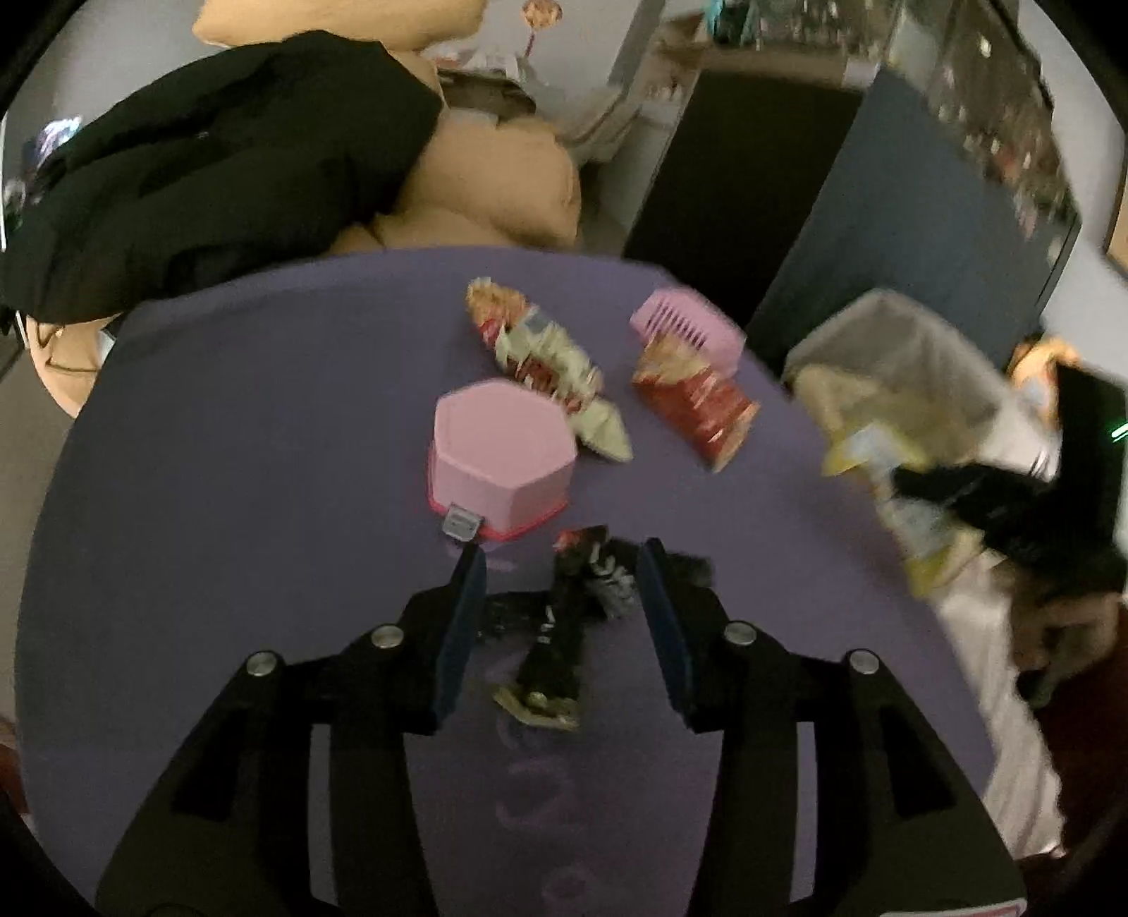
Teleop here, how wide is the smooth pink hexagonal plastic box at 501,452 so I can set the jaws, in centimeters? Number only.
5.8
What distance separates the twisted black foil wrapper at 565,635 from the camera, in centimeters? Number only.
13.3
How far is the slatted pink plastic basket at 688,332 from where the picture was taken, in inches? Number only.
11.7
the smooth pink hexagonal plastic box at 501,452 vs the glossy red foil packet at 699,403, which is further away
glossy red foil packet
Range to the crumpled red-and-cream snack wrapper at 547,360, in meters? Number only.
0.237
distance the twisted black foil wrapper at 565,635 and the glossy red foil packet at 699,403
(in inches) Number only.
6.4
